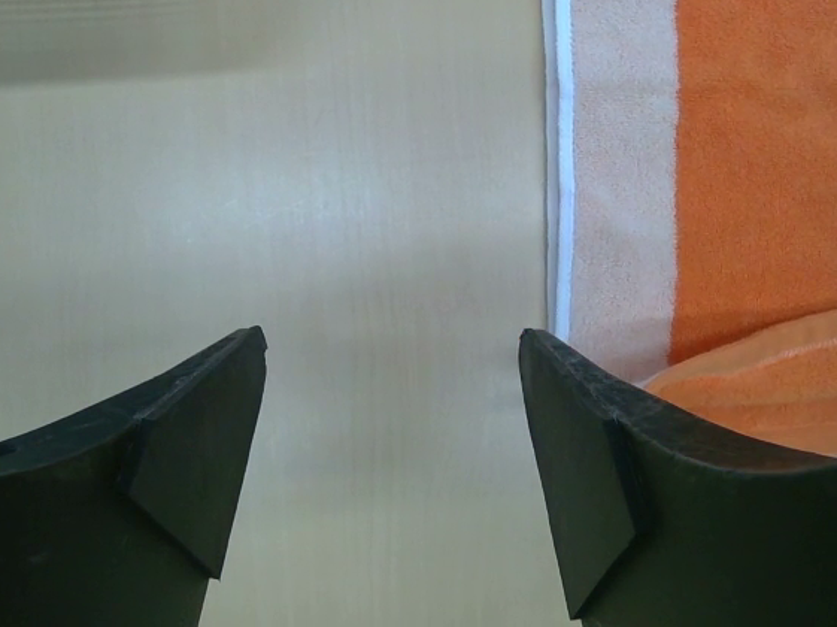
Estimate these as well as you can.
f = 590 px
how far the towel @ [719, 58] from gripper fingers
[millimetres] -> 209 mm
